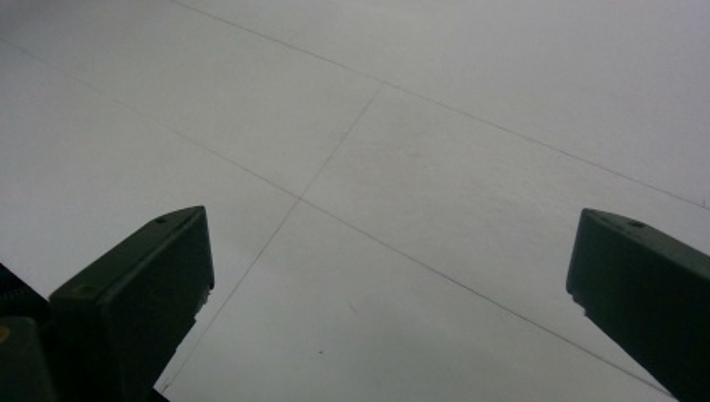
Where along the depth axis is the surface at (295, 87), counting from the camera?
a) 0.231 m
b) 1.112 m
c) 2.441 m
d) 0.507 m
a)
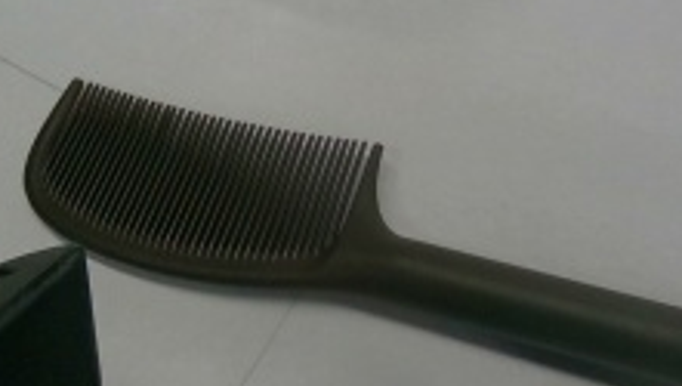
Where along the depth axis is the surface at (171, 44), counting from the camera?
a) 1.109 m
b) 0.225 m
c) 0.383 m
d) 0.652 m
b)
